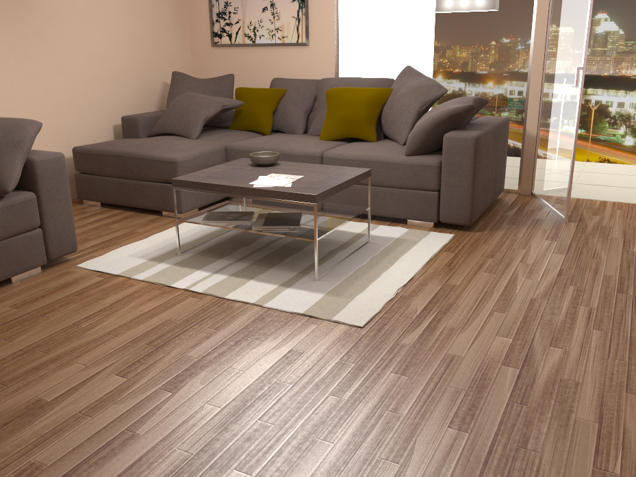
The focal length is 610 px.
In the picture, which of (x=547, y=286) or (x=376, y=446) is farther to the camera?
(x=547, y=286)

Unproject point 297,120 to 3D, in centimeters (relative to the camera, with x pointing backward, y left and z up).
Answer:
(-606, 21, 118)

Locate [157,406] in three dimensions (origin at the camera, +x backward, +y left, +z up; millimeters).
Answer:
(-2515, 667, -695)

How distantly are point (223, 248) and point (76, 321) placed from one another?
1342 mm

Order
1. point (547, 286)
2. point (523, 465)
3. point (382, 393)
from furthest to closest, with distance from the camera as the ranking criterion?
point (547, 286) → point (382, 393) → point (523, 465)

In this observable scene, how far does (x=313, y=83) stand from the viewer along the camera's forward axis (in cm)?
615

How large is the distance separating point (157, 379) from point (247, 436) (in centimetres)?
61

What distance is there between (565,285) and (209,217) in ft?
7.67

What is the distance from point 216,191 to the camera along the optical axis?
13.0ft

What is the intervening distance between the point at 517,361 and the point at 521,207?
9.44 feet

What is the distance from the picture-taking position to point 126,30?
6241 mm

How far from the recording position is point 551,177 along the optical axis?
5.30 metres

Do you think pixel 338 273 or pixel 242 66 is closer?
pixel 338 273

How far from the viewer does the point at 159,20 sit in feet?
21.8

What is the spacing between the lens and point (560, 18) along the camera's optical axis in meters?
5.07

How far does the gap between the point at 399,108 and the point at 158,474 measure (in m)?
3.89

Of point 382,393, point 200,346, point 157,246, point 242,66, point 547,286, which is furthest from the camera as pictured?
point 242,66

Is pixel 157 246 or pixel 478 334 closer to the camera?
pixel 478 334

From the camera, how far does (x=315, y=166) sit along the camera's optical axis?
4.44 meters

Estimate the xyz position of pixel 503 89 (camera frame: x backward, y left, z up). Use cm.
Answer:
(-571, -174, 140)

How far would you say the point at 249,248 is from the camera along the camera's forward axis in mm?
4424

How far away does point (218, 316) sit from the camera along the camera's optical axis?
131 inches

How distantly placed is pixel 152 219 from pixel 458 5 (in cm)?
343
